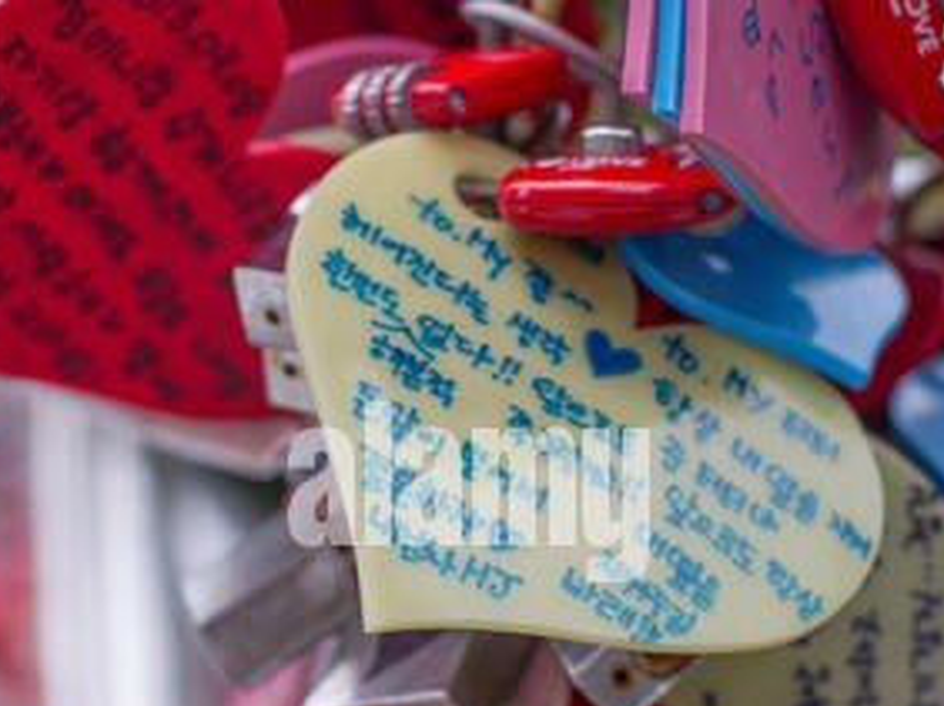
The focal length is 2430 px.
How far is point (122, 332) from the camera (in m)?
0.355
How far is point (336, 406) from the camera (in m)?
0.294
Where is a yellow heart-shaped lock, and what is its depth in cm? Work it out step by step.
Location: (557, 429)
Edges: (289, 255), (838, 610)
Size in the image = √((838 − 289)² + (610 − 255)²) = 654 px
Real size ≈ 8.4 cm
Distance = focal length × real size / size in the image = 2430 × 8.4 / 654 = 31.2 cm
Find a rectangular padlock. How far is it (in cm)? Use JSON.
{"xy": [420, 697], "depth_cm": 33.9}
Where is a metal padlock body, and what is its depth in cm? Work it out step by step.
Location: (617, 192)
Edges: (497, 199), (728, 189)
Size in the image = √((728 − 497)² + (199 − 189)²) = 231 px
Real size ≈ 3.0 cm
Distance = focal length × real size / size in the image = 2430 × 3.0 / 231 = 31.6 cm
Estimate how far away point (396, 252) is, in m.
0.313
